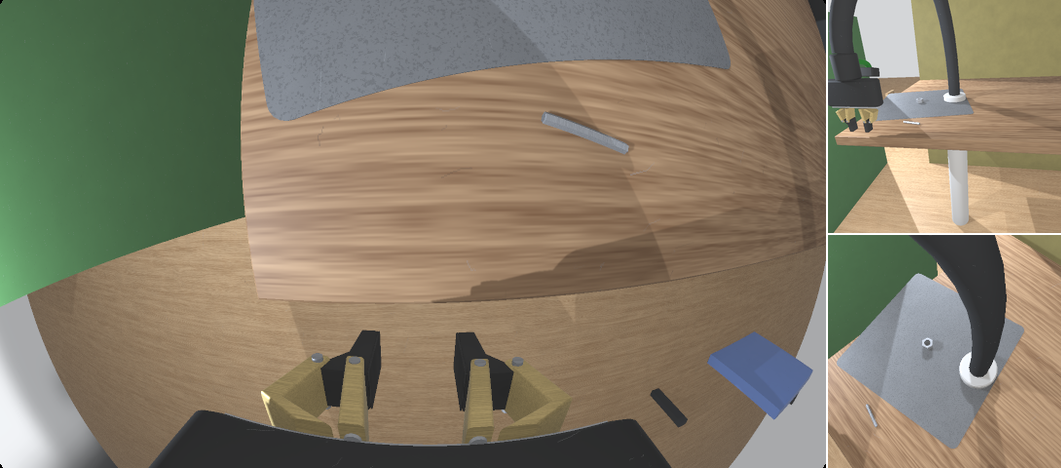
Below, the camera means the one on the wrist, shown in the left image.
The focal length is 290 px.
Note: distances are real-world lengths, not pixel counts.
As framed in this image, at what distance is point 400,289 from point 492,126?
0.317 feet

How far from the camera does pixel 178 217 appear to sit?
1.420 ft

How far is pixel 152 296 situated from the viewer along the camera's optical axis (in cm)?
92.1

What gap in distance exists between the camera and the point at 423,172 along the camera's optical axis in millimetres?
142

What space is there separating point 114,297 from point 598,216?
1888 mm

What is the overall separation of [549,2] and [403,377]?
103.1 centimetres

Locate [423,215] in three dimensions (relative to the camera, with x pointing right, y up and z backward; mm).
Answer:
(6, 9, -146)

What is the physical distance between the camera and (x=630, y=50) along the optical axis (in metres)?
0.121

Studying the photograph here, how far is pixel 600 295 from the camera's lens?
855mm

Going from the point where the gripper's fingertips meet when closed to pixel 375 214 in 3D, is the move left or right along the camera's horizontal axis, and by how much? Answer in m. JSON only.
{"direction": "left", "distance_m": 0.021}

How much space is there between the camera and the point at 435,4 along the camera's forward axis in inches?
4.83

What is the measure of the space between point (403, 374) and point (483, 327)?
319 millimetres

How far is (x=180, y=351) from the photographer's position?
0.971m

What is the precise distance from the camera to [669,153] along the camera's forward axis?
0.133 metres

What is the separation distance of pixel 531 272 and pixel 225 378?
4.423 feet

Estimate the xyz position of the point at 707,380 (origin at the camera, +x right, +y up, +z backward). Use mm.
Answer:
(1770, -881, -958)

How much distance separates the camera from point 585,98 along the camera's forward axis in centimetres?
13.1

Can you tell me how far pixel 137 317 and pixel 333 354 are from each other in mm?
1085

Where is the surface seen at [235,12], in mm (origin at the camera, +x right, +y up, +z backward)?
(-457, 572, -508)

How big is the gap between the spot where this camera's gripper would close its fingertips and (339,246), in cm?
6.6

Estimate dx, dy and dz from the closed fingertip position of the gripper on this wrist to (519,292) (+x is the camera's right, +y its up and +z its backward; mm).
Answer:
(57, 23, -20)
